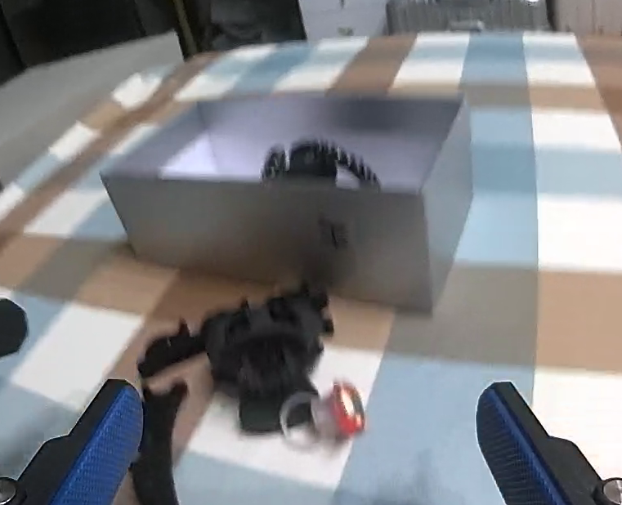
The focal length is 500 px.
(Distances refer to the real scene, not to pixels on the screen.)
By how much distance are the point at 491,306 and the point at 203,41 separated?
2.137 m

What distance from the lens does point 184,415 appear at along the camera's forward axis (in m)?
0.203

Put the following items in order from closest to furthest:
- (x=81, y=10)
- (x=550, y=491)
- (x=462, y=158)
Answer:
(x=550, y=491)
(x=462, y=158)
(x=81, y=10)

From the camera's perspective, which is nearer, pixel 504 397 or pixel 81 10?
pixel 504 397

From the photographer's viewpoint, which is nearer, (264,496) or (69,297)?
(264,496)

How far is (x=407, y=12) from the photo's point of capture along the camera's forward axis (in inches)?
52.38

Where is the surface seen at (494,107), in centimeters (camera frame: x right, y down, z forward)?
(14.8, -11.7, 37.8)

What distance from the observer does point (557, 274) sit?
0.726 ft

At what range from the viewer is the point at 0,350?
5.54 inches

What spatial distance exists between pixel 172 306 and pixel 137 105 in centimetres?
40.3

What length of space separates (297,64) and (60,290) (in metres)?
0.390

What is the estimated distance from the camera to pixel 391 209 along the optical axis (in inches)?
7.63

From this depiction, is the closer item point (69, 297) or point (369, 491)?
point (369, 491)

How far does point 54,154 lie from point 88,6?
1799mm

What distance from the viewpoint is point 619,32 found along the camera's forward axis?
128.1 cm

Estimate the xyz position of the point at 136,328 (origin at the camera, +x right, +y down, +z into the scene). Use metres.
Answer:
(-0.092, 0.040, 0.255)

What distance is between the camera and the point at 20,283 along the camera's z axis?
0.314 m

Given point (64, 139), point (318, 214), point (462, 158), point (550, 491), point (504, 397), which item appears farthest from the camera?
point (64, 139)

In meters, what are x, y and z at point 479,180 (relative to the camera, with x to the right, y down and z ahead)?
(0.104, -0.045, 0.299)

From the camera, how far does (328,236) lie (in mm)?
218

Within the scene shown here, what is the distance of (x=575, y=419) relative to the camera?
16.2 cm

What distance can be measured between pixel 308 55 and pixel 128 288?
16.25 inches

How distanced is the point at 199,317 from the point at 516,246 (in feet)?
0.548
